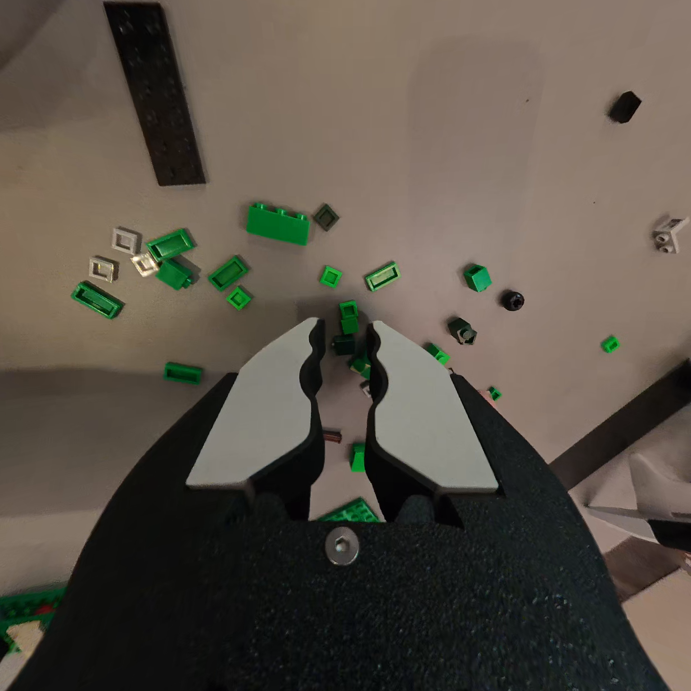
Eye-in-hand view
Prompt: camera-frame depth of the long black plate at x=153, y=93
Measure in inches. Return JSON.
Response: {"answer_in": 3.8}

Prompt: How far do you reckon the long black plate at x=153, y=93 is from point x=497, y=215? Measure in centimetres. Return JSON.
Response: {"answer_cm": 14.3}

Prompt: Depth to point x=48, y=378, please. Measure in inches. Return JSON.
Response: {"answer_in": 5.3}

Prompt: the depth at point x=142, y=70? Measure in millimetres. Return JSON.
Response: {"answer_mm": 93}

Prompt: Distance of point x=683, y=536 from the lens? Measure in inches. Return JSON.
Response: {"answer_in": 7.6}

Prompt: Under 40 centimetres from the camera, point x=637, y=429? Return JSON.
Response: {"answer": true}

